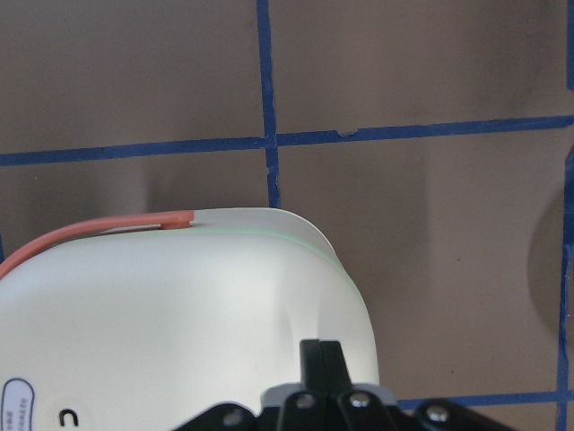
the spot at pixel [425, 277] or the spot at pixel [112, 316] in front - The spot at pixel [112, 316].
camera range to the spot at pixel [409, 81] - 0.33 m.
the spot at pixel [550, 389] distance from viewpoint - 0.36 m.
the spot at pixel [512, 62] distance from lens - 0.33 m.
